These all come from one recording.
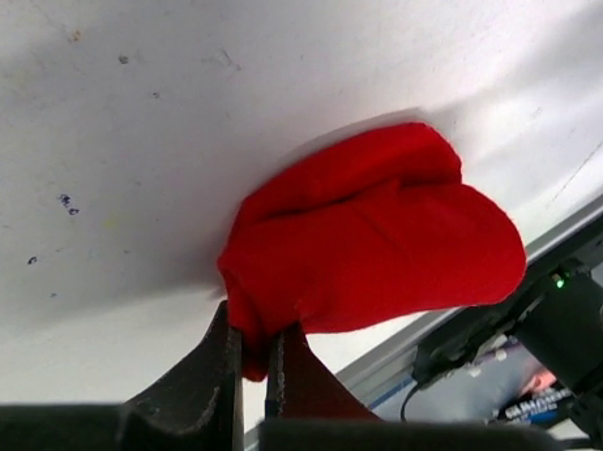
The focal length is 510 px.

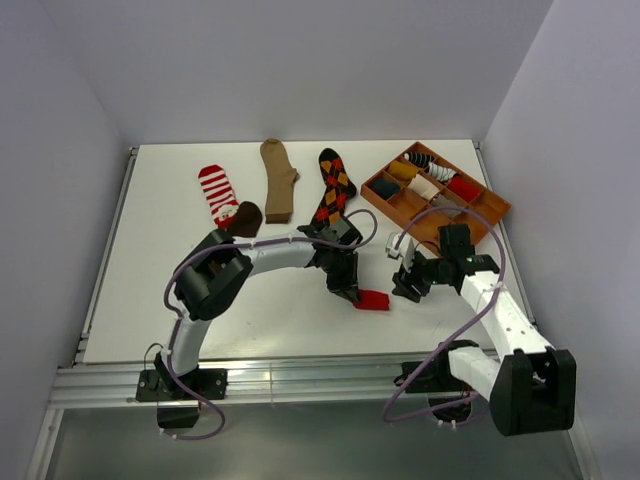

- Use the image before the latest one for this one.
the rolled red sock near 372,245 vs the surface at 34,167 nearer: The surface at 34,167
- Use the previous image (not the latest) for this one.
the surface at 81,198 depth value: 0.107 metres
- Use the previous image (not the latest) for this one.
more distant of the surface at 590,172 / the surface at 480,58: The surface at 590,172
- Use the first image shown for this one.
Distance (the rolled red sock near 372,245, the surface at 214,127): 0.049 metres
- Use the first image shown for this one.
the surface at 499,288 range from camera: 0.146 metres
